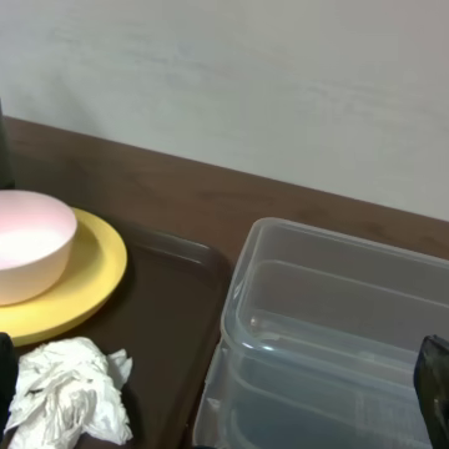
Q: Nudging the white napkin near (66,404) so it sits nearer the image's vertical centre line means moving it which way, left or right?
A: right
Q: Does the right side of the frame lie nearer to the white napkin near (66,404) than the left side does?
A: no
